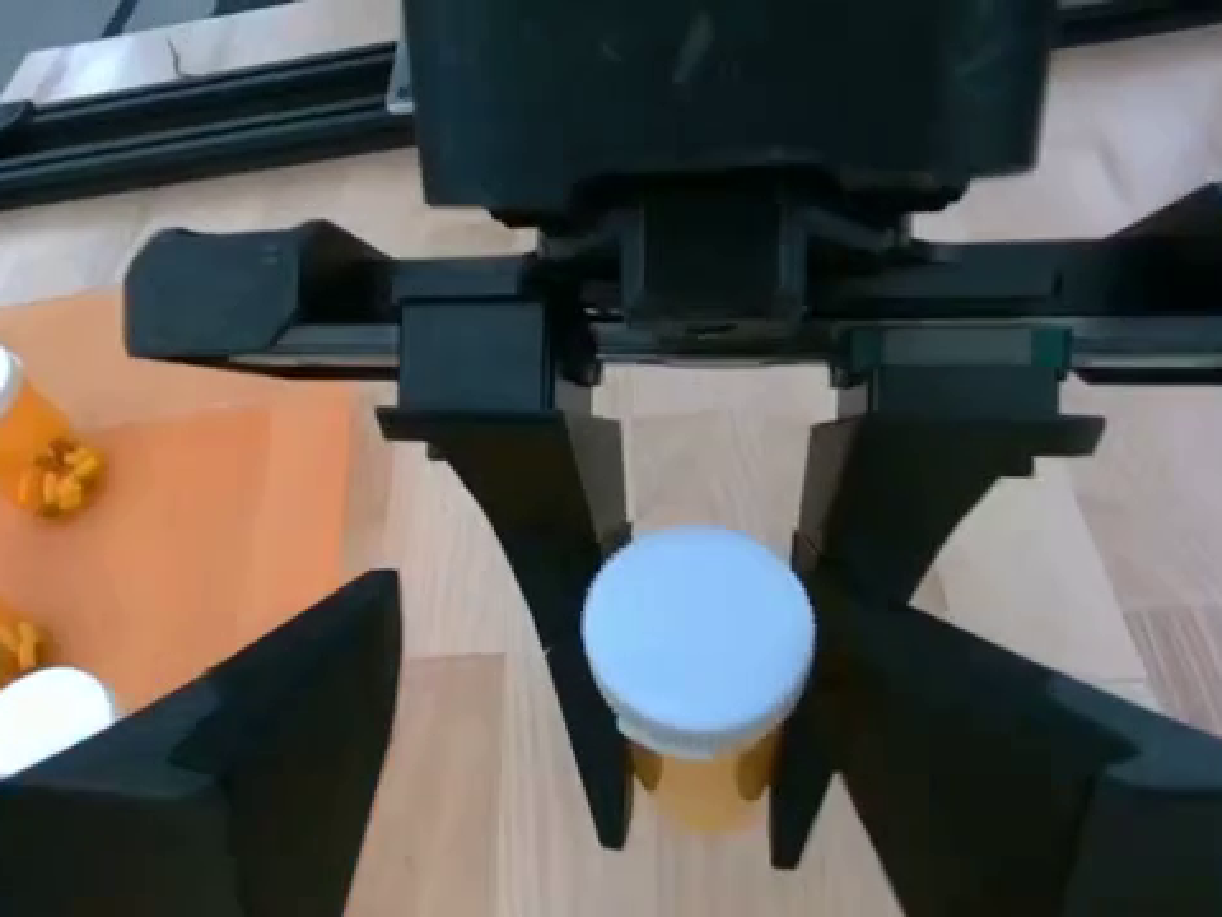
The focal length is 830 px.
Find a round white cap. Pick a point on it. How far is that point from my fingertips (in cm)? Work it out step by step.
Where the fingertips would meet: pixel (605, 610), depth ≈ 11.0 cm
Round white cap: pixel (701, 625), depth ≈ 9.4 cm
Forward = object depth − fingertip depth = 9.4 − 11.0 = -1.6 cm
Right of the fingertips ≈ 0.9 cm
Down from the fingertips ≈ -0.1 cm
Straight-line distance = √(forward² + right² + down²) = √((-1.6)² + 0.9² + (-0.1)²) = 1.8 cm
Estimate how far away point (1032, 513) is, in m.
0.260
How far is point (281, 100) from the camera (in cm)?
45.5
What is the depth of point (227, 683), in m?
0.074
